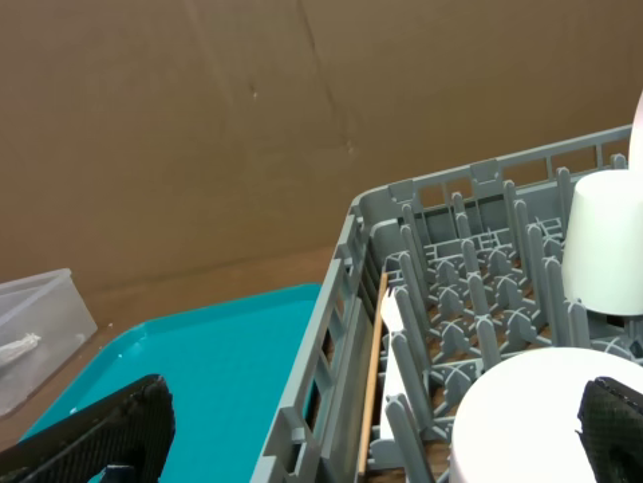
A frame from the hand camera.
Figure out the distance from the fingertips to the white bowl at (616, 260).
That's about 0.247 m.
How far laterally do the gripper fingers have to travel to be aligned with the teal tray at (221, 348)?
Should be 0.179 m left.
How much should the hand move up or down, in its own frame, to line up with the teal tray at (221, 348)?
It's 0.246 m down in the gripper's frame.
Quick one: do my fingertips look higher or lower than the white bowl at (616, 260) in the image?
The fingertips are lower in the image.
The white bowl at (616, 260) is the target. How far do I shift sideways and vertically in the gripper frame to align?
Move 0.156 m right and 0.059 m down.
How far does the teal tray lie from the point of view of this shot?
Somewhere near 0.494 m.
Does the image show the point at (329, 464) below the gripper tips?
Yes.
